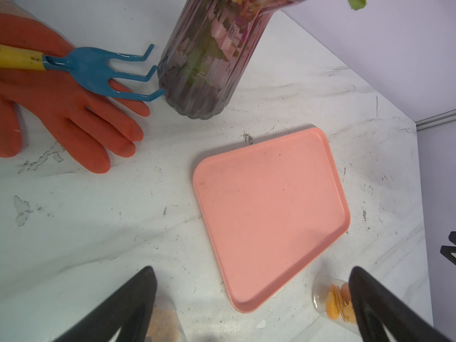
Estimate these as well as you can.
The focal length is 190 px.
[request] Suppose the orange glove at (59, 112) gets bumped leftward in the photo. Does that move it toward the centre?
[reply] No.
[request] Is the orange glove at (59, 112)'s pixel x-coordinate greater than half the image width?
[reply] No.
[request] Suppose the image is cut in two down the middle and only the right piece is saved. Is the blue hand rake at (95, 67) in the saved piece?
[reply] No.
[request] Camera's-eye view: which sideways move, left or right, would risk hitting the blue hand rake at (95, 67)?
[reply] Left.
